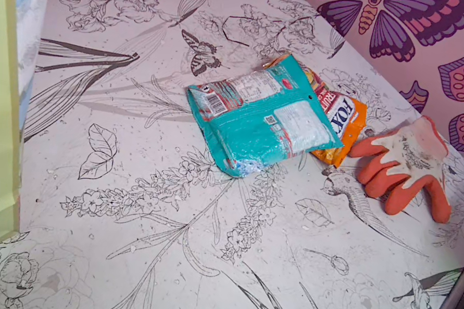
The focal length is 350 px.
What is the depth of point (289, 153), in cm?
41.3
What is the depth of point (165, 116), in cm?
41.4
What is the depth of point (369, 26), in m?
0.72
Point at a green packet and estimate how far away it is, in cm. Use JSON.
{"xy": [261, 117], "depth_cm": 41.8}
